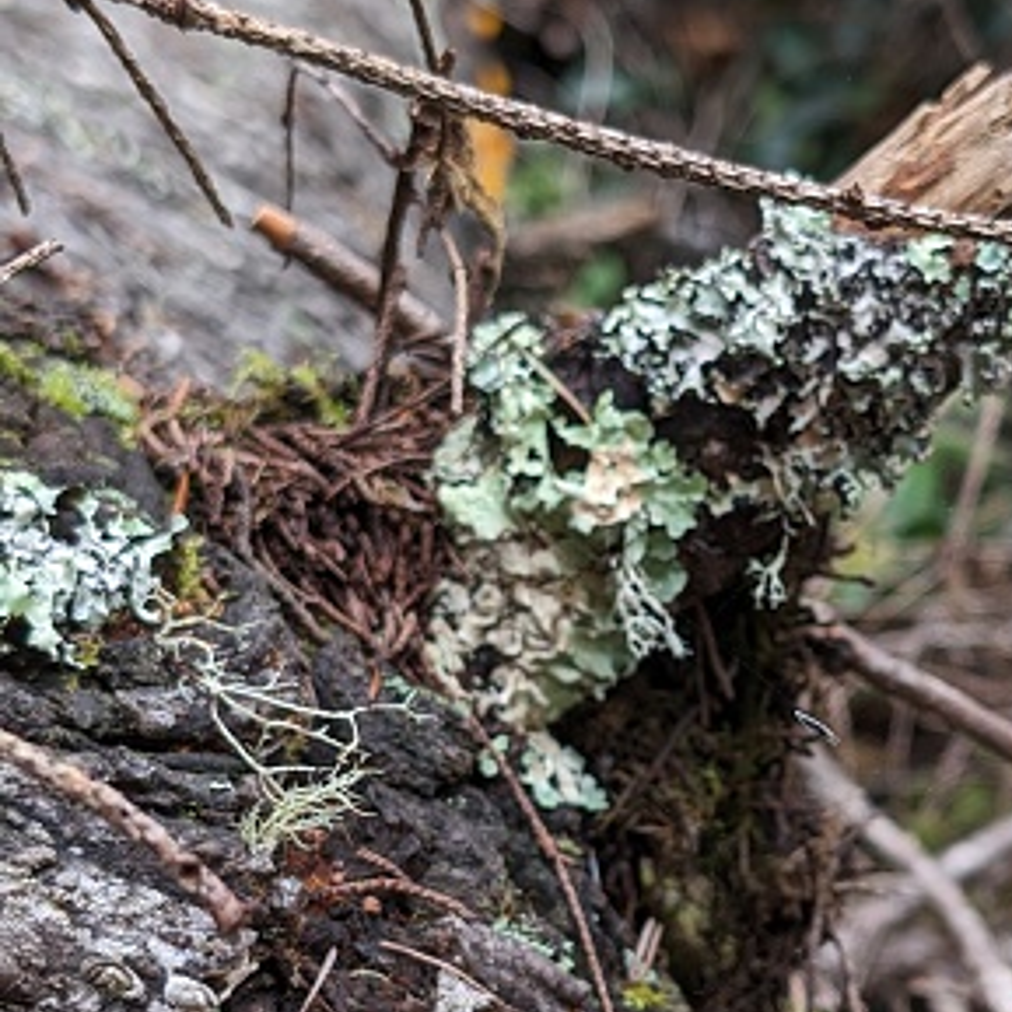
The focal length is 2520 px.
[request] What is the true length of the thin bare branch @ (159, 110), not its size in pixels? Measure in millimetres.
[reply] 42
